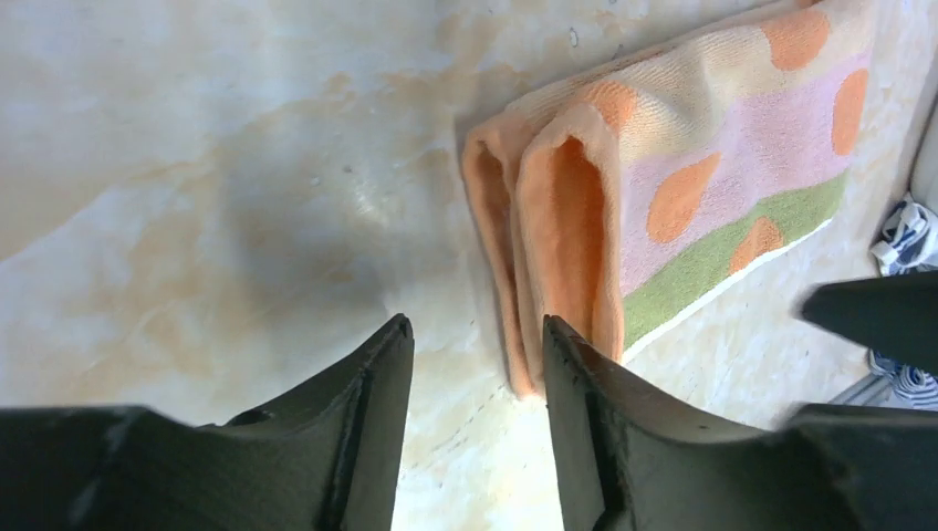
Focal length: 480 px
How far am I from the towel at column 653, row 174, measured at the fingertips (meters)? 0.088 meters
